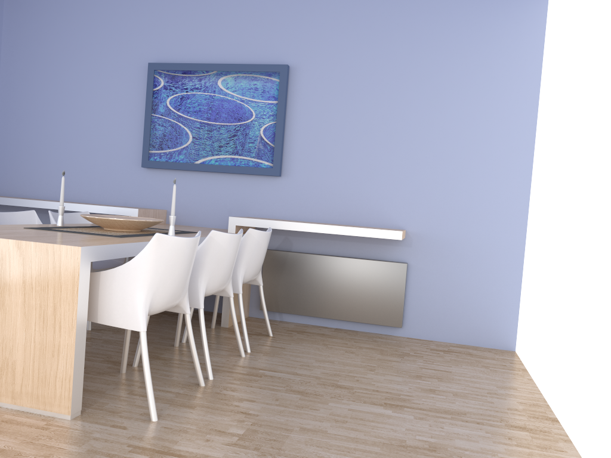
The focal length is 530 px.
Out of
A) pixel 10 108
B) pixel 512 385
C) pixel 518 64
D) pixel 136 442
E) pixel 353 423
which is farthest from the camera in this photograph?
pixel 10 108

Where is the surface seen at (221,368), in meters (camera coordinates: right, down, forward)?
(-0.48, 0.79, 3.02)

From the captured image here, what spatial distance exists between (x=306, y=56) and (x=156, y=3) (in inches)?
57.5

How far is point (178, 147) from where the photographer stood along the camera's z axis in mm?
4512

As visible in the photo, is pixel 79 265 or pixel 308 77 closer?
pixel 79 265

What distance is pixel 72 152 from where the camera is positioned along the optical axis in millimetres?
4834

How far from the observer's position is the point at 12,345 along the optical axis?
2237mm

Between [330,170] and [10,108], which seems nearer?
[330,170]

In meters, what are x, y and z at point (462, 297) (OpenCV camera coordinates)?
(1.21, 0.53, 4.06)

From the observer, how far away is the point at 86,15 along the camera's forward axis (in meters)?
4.77

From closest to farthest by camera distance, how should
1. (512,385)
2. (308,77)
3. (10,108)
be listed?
(512,385)
(308,77)
(10,108)

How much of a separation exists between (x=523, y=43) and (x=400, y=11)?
0.95 metres

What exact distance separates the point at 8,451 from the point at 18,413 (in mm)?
348

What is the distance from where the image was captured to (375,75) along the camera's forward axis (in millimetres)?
4180

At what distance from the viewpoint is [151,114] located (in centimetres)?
457

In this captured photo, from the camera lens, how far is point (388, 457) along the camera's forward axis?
207 centimetres

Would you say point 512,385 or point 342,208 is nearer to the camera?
point 512,385

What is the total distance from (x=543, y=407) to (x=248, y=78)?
319cm

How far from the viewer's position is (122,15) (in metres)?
4.69

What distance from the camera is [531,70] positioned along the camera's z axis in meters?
3.91

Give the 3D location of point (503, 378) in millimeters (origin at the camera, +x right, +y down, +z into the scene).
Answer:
(1212, 919, 3241)

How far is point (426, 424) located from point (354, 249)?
1.97 m

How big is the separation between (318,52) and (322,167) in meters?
0.94
